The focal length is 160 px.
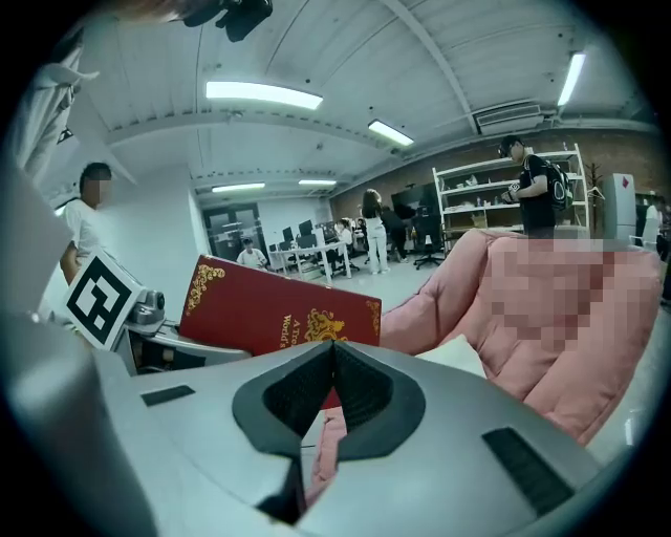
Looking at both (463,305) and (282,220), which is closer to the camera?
(463,305)

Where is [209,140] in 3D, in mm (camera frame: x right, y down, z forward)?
(-1952, -1944, 1651)

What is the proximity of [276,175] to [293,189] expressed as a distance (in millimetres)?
1110

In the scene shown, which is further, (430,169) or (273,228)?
(273,228)

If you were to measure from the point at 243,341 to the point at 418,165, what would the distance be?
4.85 meters

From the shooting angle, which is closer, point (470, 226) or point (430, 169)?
point (470, 226)

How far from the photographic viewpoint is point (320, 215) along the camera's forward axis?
5.63 meters

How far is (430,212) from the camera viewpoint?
235.2 centimetres

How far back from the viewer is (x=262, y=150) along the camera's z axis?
2.49m

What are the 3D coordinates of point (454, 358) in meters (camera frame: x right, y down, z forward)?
(0.328, 0.255, 0.343)

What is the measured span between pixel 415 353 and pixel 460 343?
17.3 cm

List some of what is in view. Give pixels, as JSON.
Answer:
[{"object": "pink chair", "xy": [493, 316]}]

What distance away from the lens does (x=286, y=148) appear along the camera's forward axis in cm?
264.2

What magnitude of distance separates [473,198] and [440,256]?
4.855 feet

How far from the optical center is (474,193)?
2571mm

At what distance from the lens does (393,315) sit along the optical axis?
0.55 meters

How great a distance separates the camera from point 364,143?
2728 mm

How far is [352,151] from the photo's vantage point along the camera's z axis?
3.26m
